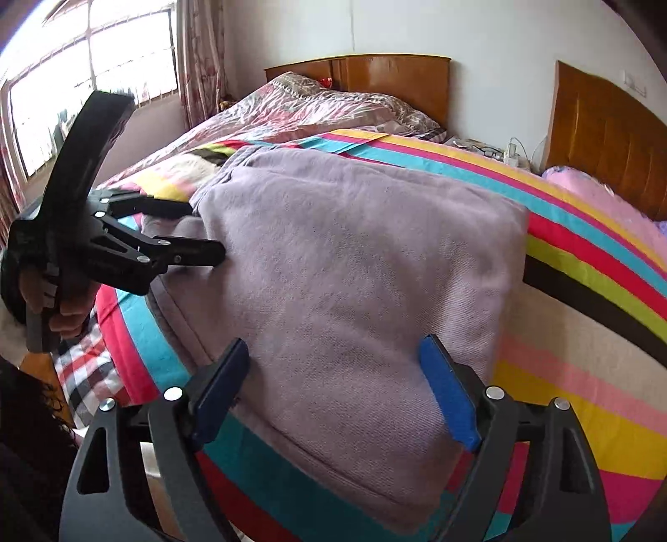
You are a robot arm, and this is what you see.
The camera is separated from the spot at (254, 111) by 54 in.
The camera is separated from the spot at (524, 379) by 5 in.
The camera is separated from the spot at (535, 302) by 6 in.
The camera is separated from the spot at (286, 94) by 54 in.
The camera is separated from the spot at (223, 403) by 3 in.
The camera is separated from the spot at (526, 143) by 39 in.
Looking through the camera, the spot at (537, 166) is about 40 in away.
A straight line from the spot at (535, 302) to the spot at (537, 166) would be 57 in long.
